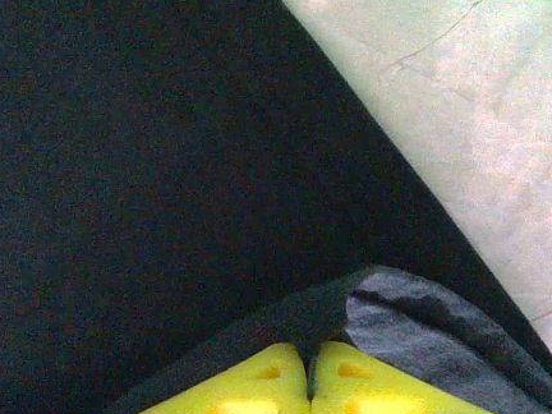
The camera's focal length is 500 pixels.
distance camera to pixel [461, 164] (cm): 13.3
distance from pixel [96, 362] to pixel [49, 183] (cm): 6.6
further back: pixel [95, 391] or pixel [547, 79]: pixel [95, 391]
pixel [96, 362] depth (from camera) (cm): 18.2
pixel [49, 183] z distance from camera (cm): 16.1
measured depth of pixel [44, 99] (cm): 15.1
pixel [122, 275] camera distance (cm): 16.7
